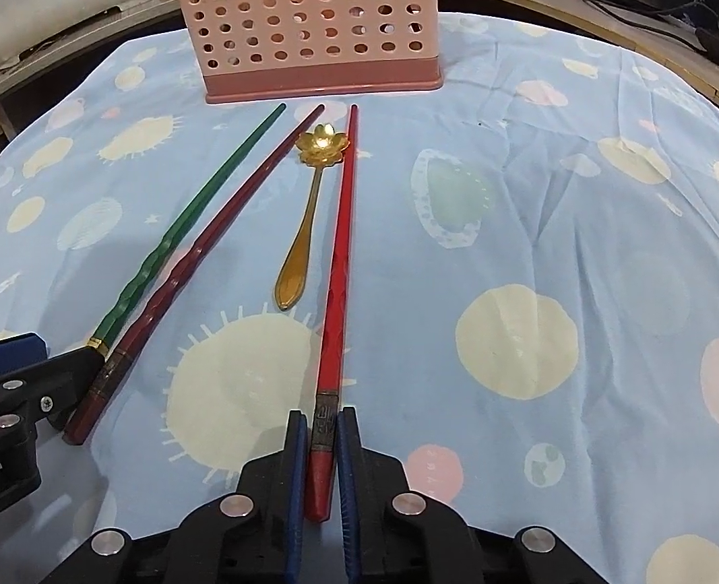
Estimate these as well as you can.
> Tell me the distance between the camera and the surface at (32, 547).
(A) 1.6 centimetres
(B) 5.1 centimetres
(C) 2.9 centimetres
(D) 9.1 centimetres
(D)
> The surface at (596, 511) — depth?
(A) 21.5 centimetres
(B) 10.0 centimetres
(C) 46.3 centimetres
(B)
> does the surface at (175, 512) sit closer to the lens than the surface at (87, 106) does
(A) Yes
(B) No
(A)
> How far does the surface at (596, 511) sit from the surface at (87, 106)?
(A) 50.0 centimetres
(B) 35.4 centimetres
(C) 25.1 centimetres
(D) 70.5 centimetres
(A)
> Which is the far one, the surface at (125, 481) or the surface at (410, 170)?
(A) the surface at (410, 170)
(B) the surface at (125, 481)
(A)
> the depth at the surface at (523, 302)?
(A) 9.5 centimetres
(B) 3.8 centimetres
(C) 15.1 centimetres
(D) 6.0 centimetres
(C)
